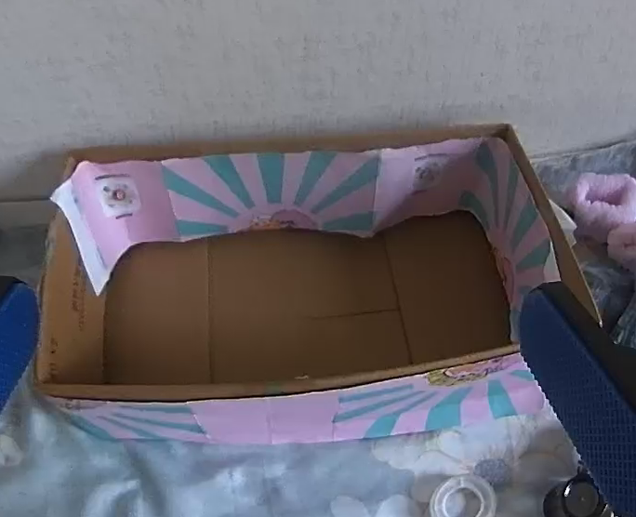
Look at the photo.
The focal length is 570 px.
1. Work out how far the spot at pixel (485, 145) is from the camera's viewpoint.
16.8 inches
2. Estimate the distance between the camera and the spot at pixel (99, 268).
15.8 inches
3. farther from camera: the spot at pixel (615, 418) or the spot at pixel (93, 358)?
the spot at pixel (93, 358)
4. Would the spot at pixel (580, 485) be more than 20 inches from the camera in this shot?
no
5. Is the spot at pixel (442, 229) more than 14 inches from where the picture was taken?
yes
